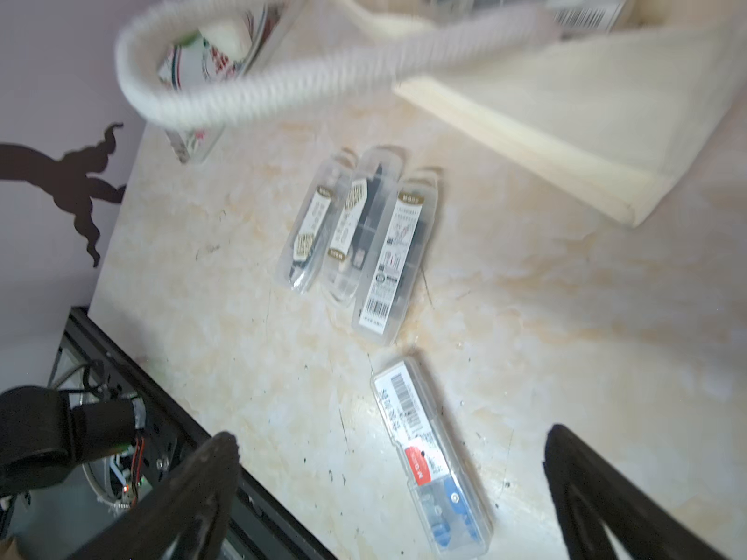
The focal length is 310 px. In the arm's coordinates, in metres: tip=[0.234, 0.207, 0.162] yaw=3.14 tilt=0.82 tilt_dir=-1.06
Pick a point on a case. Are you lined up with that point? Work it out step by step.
Case: pixel (454, 518)
Going straight down, the gripper lands at: (492, 391)
Offset right in the picture ~ -0.028 m
Offset up in the picture ~ -0.076 m
Picture right, in the arm's axes = (cos(yaw), sin(yaw)) = (cos(3.14), sin(3.14)) = (-1.000, 0.002)
Picture up, in the arm's axes = (-sin(yaw), cos(yaw)) = (-0.002, -1.000)
Move = offset right * picture right + offset up * picture up = -0.028 * (-1.000, 0.002) + (-0.076) * (-0.002, -1.000) = (0.028, 0.076) m
New position = tip + move = (0.234, 0.207) + (0.028, 0.076) = (0.262, 0.283) m
Distance to move = sqrt(0.028**2 + 0.076**2) = 0.081 m
Lined up (within 0.02 m)? 0.081 >= 0.02, so no
